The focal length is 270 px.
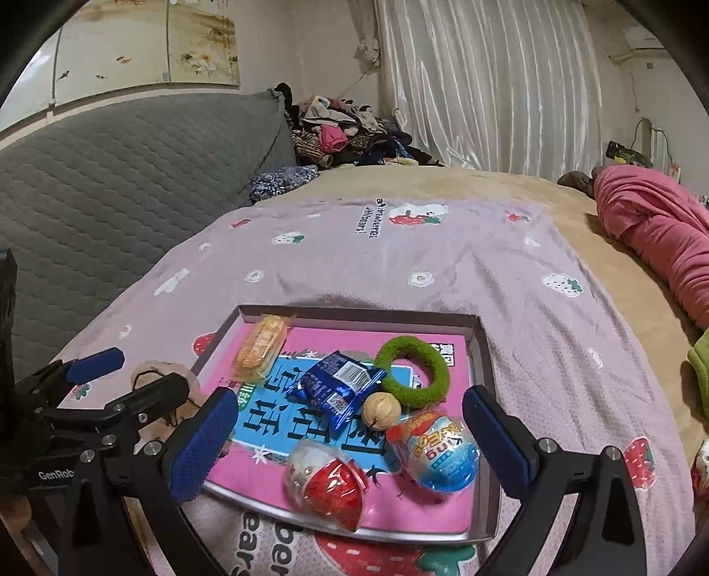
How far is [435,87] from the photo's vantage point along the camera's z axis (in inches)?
61.90

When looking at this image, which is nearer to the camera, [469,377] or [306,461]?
[306,461]

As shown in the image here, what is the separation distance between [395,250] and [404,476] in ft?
1.180

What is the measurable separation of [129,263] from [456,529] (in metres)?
0.851

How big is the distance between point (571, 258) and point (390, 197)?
529mm

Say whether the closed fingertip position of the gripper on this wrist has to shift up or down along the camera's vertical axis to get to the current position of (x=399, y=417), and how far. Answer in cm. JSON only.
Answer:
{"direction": "down", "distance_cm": 5.3}

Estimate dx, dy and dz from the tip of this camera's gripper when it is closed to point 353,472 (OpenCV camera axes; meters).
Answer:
(0.000, 0.067, 0.022)

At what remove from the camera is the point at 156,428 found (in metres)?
0.182

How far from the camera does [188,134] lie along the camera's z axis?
700mm

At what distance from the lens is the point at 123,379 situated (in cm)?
27.9

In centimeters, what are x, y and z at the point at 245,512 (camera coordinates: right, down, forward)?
(-8.9, 16.9, 16.7)

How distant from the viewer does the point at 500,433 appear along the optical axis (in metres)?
0.077

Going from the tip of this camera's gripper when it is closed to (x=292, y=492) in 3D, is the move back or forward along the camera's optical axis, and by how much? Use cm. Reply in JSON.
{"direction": "forward", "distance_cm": 2.4}

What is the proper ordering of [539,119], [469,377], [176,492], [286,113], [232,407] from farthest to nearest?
[539,119] → [286,113] → [469,377] → [232,407] → [176,492]

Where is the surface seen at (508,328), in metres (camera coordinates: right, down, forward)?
(0.185, 0.022, 0.286)

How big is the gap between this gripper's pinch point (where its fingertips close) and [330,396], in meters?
0.102

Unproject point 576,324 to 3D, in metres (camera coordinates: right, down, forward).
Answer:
(0.293, 0.019, 0.267)

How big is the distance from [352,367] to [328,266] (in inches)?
8.96

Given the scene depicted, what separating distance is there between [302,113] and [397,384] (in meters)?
1.940

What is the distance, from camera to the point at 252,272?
17.89 inches

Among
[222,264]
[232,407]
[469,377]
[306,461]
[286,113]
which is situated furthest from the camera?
[286,113]

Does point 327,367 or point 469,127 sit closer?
point 327,367

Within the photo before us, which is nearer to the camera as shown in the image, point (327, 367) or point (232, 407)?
point (232, 407)

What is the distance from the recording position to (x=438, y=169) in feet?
3.800

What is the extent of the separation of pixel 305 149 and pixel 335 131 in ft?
0.714

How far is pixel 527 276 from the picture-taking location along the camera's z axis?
0.357 metres

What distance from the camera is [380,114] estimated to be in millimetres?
1934
